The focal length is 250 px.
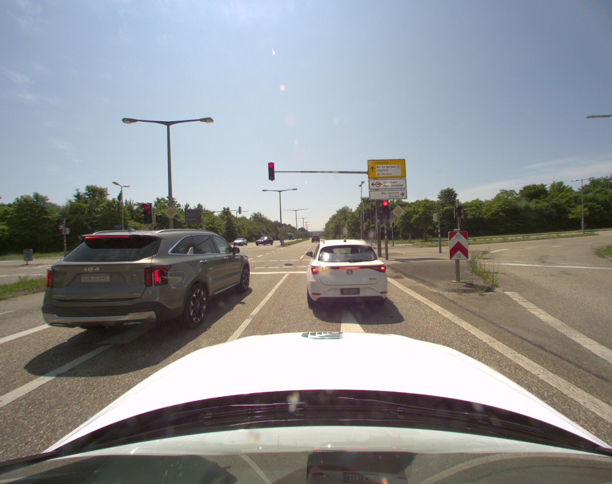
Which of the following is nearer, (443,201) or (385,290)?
(385,290)

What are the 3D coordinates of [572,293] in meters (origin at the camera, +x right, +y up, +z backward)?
(6.12, -1.17, -5.54)

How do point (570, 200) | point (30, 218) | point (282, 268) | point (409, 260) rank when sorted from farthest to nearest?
point (570, 200), point (30, 218), point (409, 260), point (282, 268)

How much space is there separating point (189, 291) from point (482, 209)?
67381mm

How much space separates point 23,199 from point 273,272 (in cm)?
5567

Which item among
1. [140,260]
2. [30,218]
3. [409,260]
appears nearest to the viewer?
[140,260]

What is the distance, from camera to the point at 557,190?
203ft

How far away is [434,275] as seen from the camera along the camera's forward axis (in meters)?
7.38

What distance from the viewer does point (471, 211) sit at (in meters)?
53.3

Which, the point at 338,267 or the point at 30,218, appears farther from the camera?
the point at 30,218

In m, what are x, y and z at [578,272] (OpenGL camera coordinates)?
(9.56, -1.05, -8.43)

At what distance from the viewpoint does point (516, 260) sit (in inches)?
485

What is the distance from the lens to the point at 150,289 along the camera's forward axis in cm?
368

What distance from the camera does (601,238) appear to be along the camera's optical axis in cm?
2432

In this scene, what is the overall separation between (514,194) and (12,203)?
3788 inches

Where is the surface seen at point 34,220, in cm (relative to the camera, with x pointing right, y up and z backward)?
(-4378, 349, -4319)

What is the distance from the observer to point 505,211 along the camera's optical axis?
55.5 meters

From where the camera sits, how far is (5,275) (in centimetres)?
1292

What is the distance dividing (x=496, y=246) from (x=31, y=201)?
67.1 meters

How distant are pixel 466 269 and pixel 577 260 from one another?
24.5ft

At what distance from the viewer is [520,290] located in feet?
19.7

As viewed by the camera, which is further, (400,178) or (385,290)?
(400,178)

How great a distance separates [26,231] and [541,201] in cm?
9817
